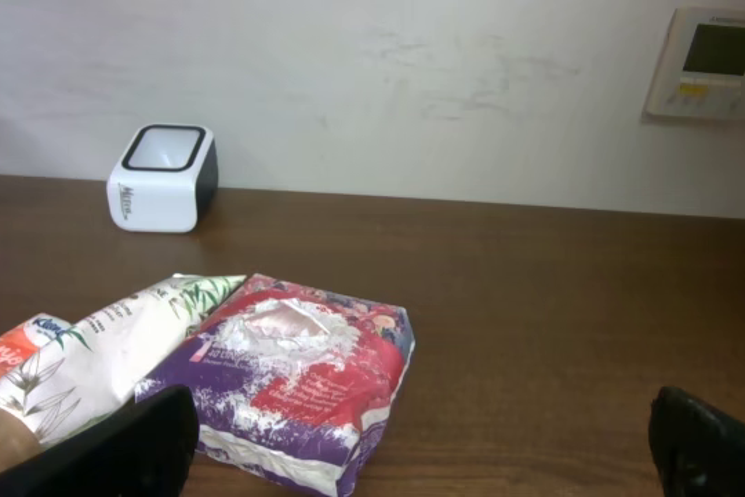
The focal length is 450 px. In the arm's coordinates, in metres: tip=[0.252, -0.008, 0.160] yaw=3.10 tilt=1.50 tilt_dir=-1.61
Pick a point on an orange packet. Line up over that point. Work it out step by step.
Orange packet: pixel (4, 352)
Where the gripper would land: below the picture
Error right in the picture: about -0.262 m
Error up in the picture: about 0.151 m
Picture right, in the arm's axes = (cos(yaw), sin(yaw)) = (cos(3.10), sin(3.10)) = (-0.999, 0.042)
Picture up, in the arm's axes = (-sin(yaw), cos(yaw)) = (-0.042, -0.999)
Move = error right * picture right + error up * picture up = -0.262 * (-0.999, 0.042) + 0.151 * (-0.042, -0.999) = (0.255, -0.162) m
New position = tip + move = (0.252, -0.008) + (0.255, -0.162) = (0.507, -0.170) m
Length of the move = sqrt(0.255^2 + (-0.162)^2) = 0.302 m
Lined up before moving (within 0.02 m)? 0.302 >= 0.02, so no
